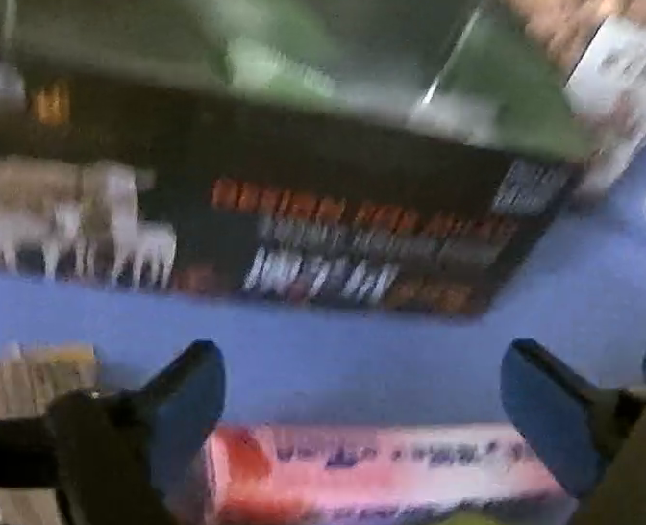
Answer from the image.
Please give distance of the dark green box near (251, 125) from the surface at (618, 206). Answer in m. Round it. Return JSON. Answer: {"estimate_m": 0.24}
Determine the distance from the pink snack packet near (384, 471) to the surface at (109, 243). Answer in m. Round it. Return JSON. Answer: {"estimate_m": 0.10}
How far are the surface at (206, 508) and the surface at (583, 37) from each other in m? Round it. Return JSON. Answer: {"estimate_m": 0.22}
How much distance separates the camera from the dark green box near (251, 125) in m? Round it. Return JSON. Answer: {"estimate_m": 0.18}
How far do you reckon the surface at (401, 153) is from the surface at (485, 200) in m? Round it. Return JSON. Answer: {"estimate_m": 0.04}
